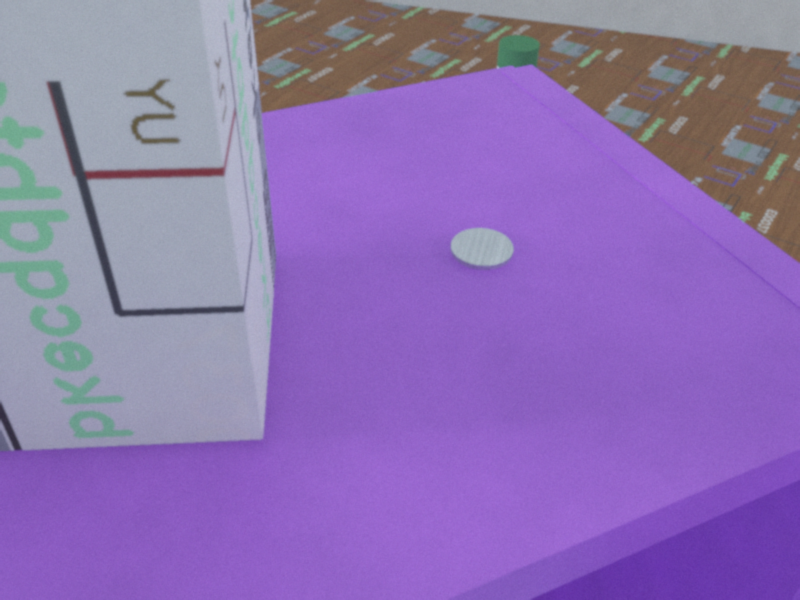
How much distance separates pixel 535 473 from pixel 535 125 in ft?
0.542

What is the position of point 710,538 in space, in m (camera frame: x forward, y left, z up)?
(0.295, -0.113, -0.087)

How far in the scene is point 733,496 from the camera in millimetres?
190

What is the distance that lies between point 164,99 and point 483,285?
4.85 inches

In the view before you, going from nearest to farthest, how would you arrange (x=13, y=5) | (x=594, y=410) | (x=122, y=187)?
(x=13, y=5), (x=122, y=187), (x=594, y=410)

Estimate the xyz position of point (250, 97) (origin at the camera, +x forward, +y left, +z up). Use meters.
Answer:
(0.188, 0.035, 0.047)

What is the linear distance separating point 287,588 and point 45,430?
67mm

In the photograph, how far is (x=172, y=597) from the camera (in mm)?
159

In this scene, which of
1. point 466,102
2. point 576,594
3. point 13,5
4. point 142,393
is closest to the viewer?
point 13,5

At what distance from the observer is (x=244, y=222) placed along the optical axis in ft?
0.553

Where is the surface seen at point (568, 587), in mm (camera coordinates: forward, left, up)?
(417, -87, -148)

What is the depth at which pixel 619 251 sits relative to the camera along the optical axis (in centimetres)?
24.8

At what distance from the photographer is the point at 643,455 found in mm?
188

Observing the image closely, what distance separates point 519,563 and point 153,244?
0.317 feet

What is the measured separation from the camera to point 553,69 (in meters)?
2.569

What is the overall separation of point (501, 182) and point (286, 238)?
0.255 feet

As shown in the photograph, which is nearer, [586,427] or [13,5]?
[13,5]

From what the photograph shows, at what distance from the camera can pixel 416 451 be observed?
188 mm

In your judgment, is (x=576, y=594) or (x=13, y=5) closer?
(x=13, y=5)

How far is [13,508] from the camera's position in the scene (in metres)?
0.174

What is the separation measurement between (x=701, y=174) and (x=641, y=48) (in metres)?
0.797

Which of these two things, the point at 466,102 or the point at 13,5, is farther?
the point at 466,102

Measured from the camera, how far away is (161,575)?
0.534 feet
